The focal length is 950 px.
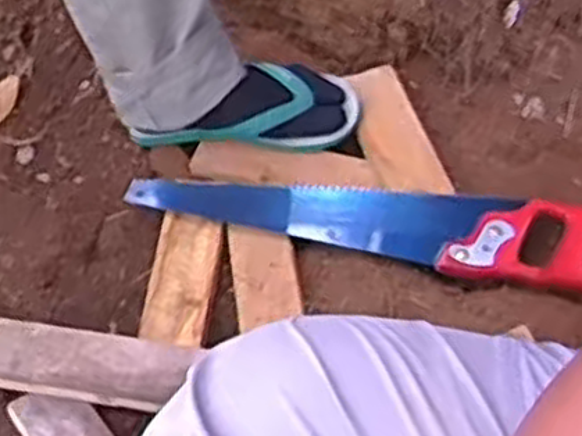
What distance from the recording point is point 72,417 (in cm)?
84.6

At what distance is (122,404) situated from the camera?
2.818 ft

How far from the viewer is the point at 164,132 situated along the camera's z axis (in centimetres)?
102.4

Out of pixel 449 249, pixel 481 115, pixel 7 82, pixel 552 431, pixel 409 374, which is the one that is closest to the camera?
pixel 552 431

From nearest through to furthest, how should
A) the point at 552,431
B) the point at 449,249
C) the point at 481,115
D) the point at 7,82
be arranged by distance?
the point at 552,431
the point at 449,249
the point at 481,115
the point at 7,82

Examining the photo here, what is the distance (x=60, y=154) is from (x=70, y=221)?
97 mm

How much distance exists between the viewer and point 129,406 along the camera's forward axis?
33.82 inches

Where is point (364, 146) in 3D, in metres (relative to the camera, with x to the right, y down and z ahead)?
(0.076, -0.074, 0.974)

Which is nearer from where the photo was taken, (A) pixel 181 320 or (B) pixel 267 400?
(B) pixel 267 400

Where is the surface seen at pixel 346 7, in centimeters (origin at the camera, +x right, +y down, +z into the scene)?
(6.0, -22.8, 102.4)

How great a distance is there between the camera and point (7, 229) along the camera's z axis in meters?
1.034

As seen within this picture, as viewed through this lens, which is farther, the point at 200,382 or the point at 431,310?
the point at 431,310

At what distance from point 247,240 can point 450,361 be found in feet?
1.219

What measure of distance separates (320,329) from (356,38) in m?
0.494

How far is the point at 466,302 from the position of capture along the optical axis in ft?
2.819

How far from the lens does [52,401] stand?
86.0 cm

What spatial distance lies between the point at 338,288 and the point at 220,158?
20.3 centimetres

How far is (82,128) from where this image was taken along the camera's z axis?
1098 mm

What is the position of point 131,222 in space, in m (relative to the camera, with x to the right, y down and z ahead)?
(-0.168, 0.005, 1.002)

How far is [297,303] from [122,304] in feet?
0.596

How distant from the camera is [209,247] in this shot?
93.4cm

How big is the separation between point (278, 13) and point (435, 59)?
198 mm

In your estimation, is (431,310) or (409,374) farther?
(431,310)
